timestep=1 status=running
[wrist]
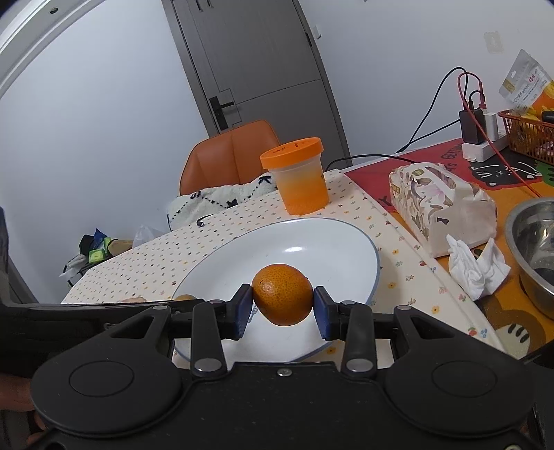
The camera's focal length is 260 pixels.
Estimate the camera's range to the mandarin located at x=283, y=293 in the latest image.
about 13.2 cm
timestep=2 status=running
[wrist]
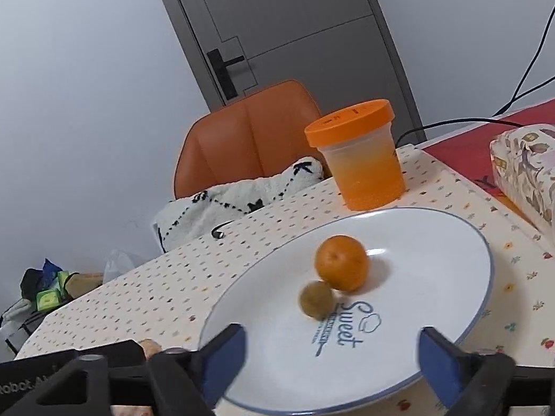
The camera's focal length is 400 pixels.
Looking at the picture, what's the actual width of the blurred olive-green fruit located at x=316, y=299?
about 2.7 cm
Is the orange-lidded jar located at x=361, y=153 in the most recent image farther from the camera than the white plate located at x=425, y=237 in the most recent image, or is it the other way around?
the orange-lidded jar
